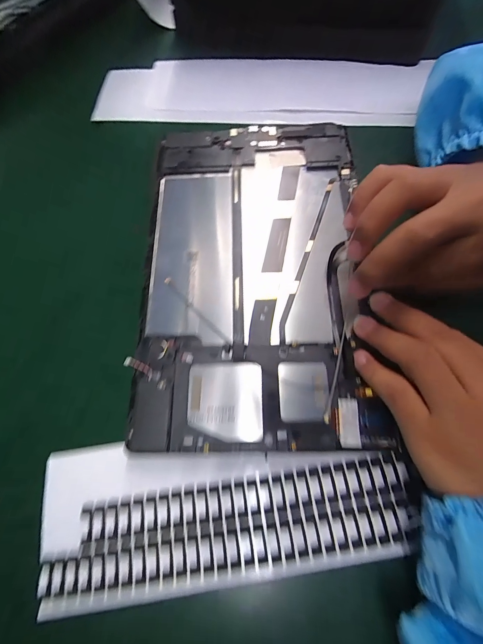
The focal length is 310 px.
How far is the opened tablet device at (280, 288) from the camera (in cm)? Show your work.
Opposite edges: (265, 126), (265, 452)
True size ≈ 21.7 cm
Size in pixels = 452 − 126 = 326 px
Depth = focal length × true size / size in pixels = 310 × 21.7 / 326 = 20.6 cm
